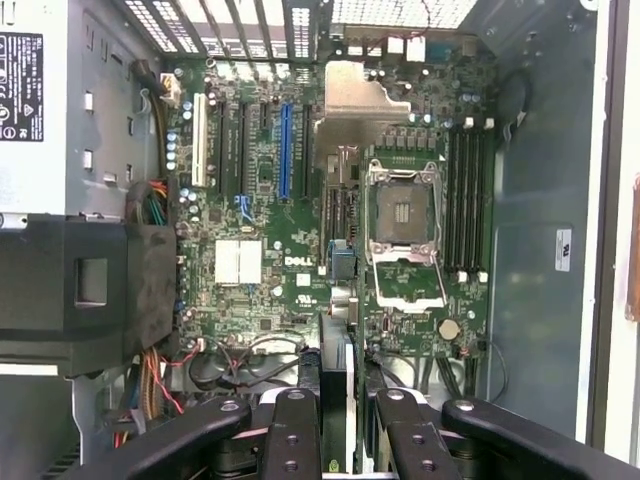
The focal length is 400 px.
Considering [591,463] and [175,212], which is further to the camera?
[175,212]

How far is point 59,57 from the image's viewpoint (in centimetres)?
23.4

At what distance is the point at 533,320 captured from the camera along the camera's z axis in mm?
311

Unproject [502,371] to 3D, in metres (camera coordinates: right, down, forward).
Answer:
(0.170, 0.118, 0.362)

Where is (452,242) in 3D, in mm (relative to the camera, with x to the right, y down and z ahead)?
(131, -2, 388)

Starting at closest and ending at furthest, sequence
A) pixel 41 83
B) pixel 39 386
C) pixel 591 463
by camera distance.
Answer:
pixel 591 463 → pixel 41 83 → pixel 39 386

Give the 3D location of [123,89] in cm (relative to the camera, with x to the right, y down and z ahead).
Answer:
(-15.4, -12.2, 30.7)

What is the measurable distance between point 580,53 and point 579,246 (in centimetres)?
12.8

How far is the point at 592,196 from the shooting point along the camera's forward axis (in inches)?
9.52

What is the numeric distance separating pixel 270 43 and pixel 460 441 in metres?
0.349

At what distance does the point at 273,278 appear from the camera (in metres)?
0.384

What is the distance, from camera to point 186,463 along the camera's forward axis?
0.084 metres

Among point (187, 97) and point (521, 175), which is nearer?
point (521, 175)

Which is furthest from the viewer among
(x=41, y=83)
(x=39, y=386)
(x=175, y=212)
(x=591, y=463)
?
(x=175, y=212)

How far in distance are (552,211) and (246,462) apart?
28.9 cm

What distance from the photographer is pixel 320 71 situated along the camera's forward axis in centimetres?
38.2

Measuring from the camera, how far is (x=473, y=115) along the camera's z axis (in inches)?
15.13

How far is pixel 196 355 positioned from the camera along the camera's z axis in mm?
383

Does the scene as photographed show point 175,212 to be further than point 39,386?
Yes

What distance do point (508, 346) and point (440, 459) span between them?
317mm

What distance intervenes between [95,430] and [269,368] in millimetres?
159

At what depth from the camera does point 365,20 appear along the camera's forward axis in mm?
338

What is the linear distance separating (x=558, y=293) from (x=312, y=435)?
0.259m
